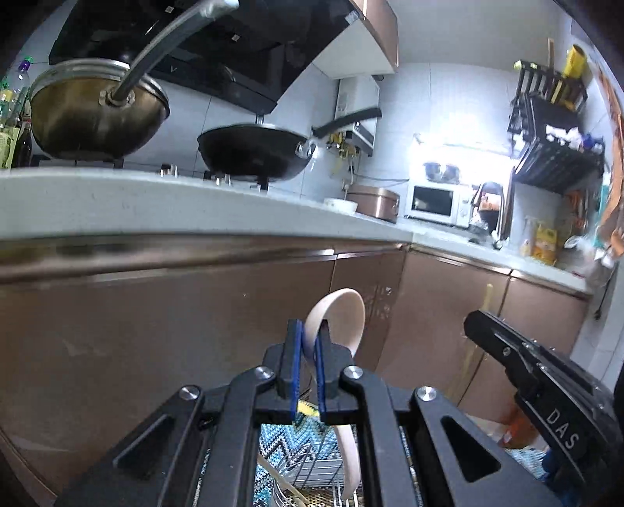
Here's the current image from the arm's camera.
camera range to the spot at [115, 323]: 14.8cm.
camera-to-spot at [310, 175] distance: 120.2cm.
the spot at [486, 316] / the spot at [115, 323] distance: 27.3cm.
